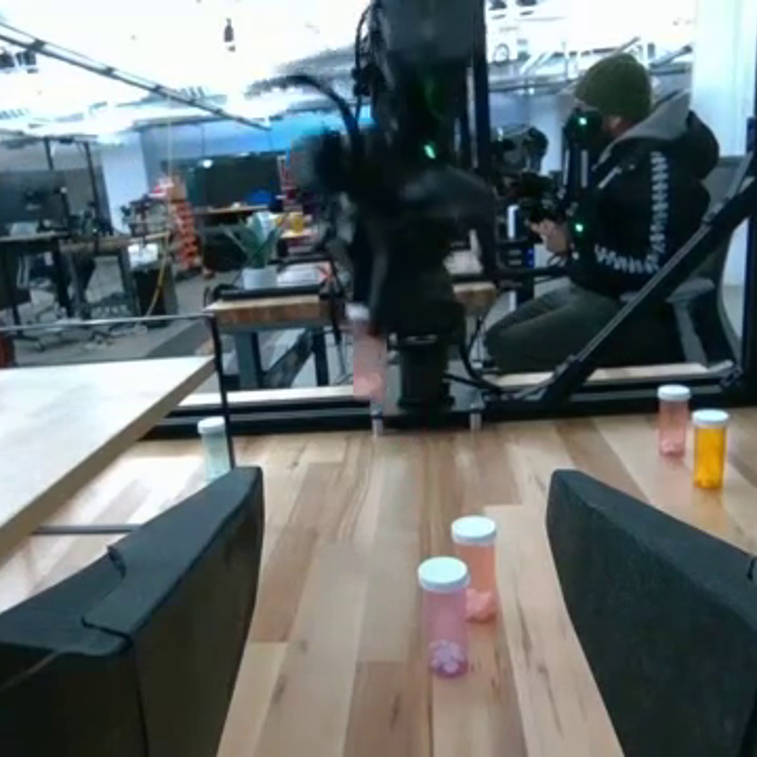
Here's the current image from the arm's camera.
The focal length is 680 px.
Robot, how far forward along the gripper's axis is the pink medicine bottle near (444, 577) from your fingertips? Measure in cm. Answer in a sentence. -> Counting only the direction the gripper points, the pink medicine bottle near (444, 577) is ahead of the jaw tips by 20.6 centimeters.
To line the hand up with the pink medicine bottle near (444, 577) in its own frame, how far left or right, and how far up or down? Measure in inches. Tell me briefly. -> Move 1.4 inches to the right and 6.4 inches down.
